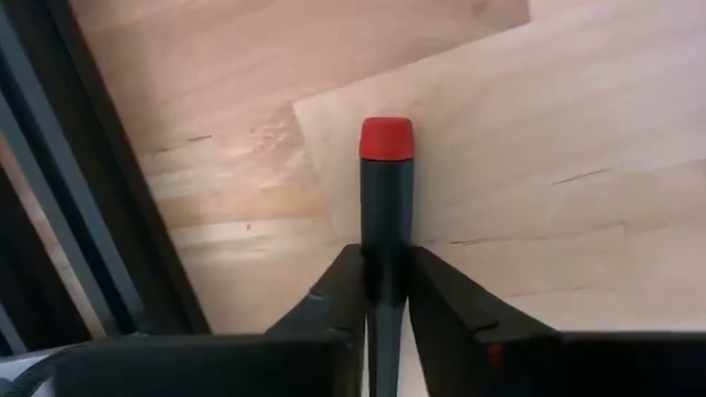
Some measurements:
In camera coordinates, the surface at (x=361, y=167) has a depth of 8.9 cm.
The camera sees the surface at (x=364, y=70) at a depth of 8.6 cm.
The surface at (x=25, y=98) lies at roughly 9.2 cm from the camera.
